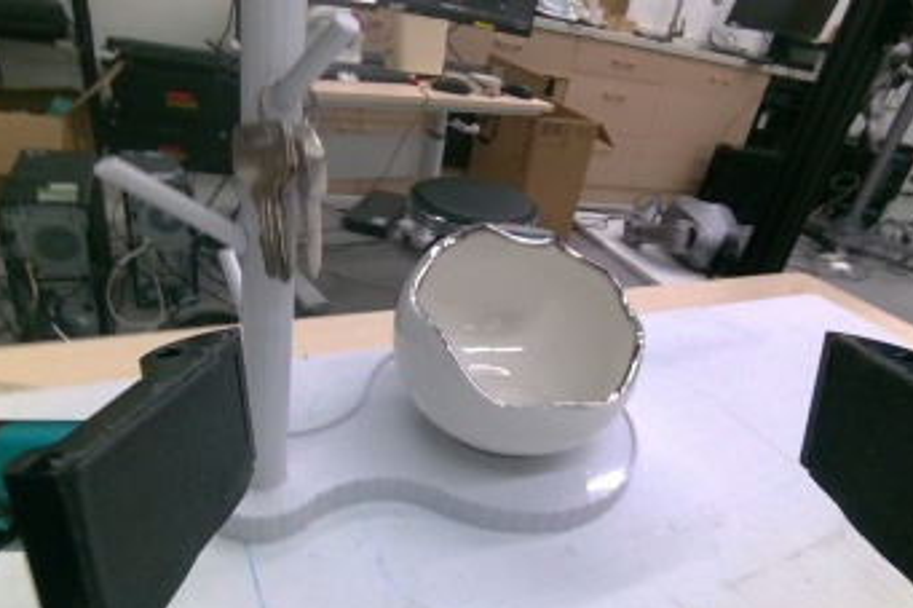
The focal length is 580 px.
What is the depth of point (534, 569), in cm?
27.7
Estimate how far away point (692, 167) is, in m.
3.292
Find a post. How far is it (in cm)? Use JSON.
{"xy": [269, 381], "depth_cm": 24.7}
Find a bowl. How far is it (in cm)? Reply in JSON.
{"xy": [518, 344], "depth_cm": 37.0}
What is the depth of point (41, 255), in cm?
124.7
